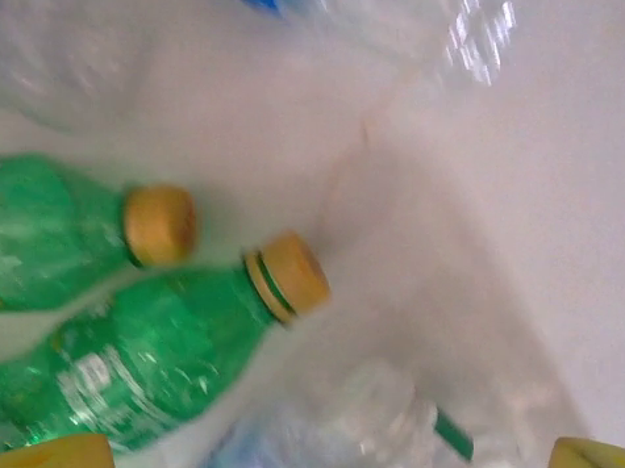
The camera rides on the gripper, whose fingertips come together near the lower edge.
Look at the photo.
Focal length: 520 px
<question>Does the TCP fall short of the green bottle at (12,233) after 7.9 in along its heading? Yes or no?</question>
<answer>no</answer>
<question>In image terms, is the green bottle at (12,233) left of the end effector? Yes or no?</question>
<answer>yes</answer>
